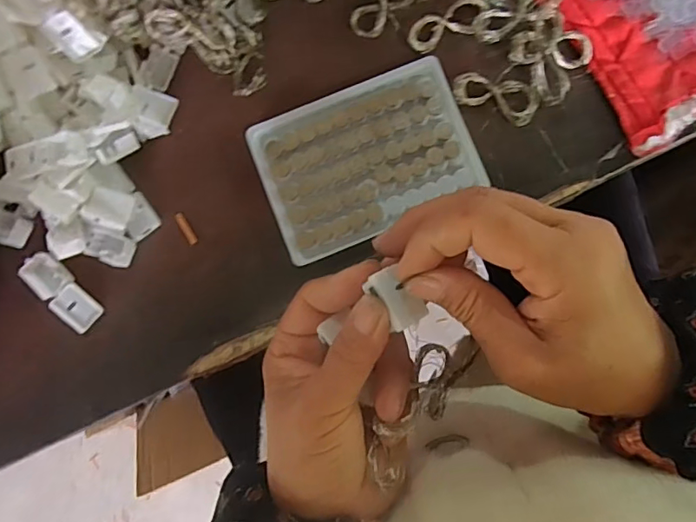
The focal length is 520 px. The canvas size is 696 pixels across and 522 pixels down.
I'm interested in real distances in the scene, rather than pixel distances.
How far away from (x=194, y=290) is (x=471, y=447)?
0.19 metres

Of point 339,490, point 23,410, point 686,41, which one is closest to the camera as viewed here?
point 339,490

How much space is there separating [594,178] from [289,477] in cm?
24.4

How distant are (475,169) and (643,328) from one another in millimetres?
148

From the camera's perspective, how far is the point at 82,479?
1089 millimetres

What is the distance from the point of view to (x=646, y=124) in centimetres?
30.7

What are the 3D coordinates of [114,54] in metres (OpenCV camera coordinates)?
(-0.148, -0.131, 0.328)

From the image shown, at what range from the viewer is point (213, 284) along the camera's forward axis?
33.7cm

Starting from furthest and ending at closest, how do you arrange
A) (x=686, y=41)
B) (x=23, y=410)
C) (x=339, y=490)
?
(x=23, y=410)
(x=686, y=41)
(x=339, y=490)

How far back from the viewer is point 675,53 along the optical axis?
12.11 inches

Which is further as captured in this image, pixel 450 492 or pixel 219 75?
pixel 219 75

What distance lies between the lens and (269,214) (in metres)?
0.33

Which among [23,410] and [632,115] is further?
[23,410]

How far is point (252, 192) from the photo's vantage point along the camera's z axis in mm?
330

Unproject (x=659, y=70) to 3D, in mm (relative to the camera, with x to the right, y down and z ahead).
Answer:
(194, -118, 308)

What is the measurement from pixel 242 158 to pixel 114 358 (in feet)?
0.49

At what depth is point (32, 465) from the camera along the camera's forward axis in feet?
3.52

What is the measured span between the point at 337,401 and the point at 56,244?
205 mm

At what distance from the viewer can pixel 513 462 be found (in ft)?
0.81

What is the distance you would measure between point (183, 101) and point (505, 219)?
239mm

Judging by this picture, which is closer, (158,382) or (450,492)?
(450,492)

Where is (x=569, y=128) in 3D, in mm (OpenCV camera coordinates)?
(139, -83, 317)

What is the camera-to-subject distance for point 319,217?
325mm
